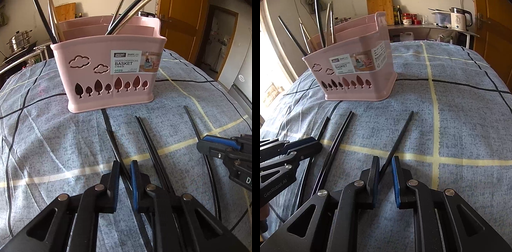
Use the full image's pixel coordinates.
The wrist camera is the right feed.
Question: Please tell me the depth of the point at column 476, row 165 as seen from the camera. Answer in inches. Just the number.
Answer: 4.0

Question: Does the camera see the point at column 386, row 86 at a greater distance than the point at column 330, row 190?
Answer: yes

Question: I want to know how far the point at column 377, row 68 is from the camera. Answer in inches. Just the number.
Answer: 6.2

